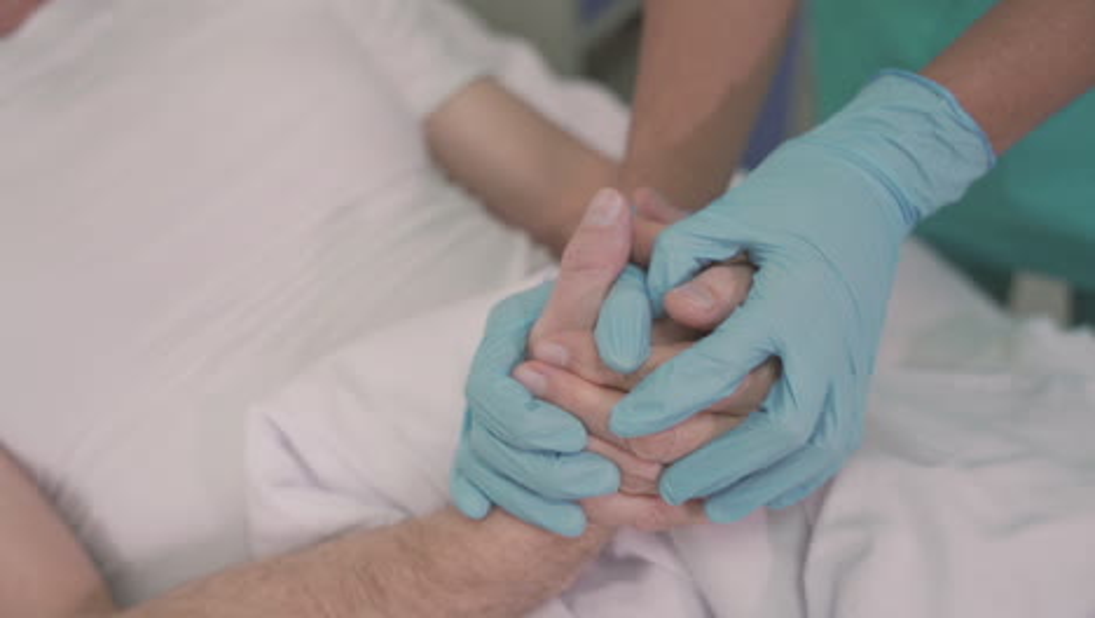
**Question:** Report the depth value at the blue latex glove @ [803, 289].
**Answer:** Its depth is about 53.1 centimeters.

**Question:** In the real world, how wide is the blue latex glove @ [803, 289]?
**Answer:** Around 9.5 centimeters across.

